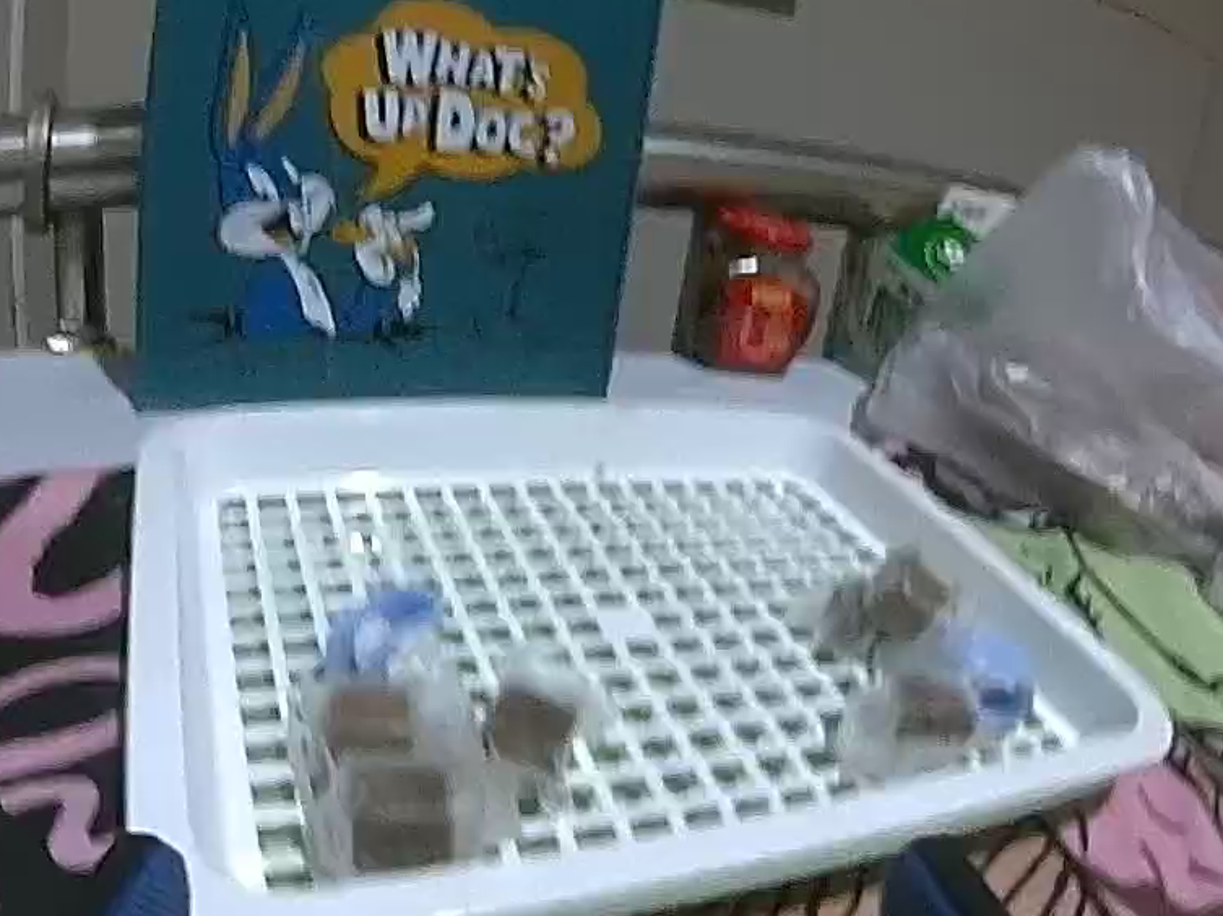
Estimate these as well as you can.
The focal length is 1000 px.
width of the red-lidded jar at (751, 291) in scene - 0.086 m.
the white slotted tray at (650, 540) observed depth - 0.394 m.
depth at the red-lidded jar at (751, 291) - 0.602 m.
